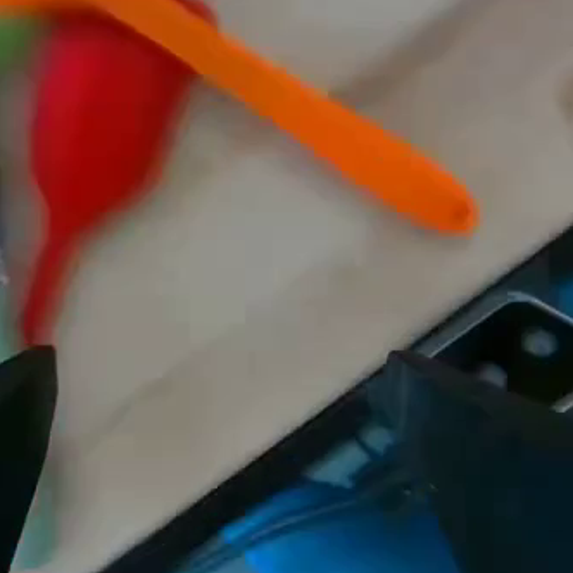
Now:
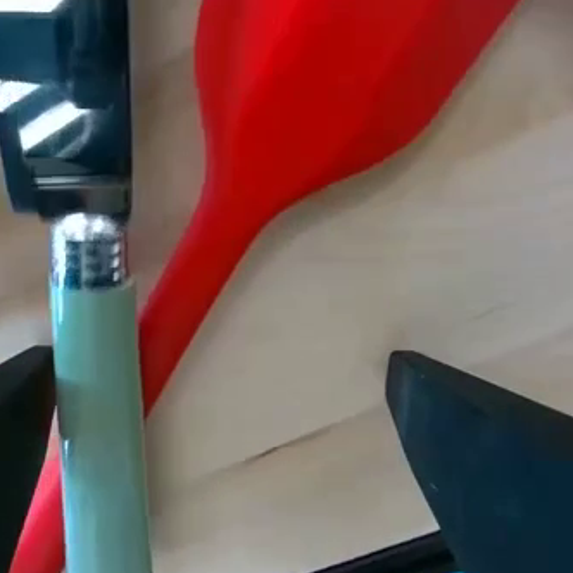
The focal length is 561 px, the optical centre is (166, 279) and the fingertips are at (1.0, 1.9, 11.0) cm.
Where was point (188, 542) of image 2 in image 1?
[76, 501]
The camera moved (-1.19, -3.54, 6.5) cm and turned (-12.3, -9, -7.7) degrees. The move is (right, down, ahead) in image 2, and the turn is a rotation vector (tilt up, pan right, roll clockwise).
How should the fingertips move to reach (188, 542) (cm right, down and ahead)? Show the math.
Match in image 1: (76, 501)
Lens distortion: small
With the camera's turn undone = (76, 501) rotated by (12.3, 9, 7.7) degrees = (148, 362)
Disparity in y = 362 - 542 = -180 px
Pixels from centre = 362 - 279 = 83 px
Depth = (focal length * move down - pixels from centre * move ahead) / disparity = (561 * (-3.54) - 83 * 6.5) / (-180) = (-1985.94 - 539.5) / (-180) = -2525.44 / (-180) = 14.0 cm
Right of the camera = (x - centre x) * depth / focal length = (188 - 166) * 14.0 / 561 = 0.5 cm
Down from the camera = (y - centre y) * depth / focal length = (542 - 279) * 14.0 / 561 = 6.6 cm
Offset = (right, down, depth) - fingertips = (0.5, 6.6, 14.0) - (1.0, 1.9, 11.0) = (-0.5, 4.7, 3.0) cm
Would closing now pinch that exact spot? no
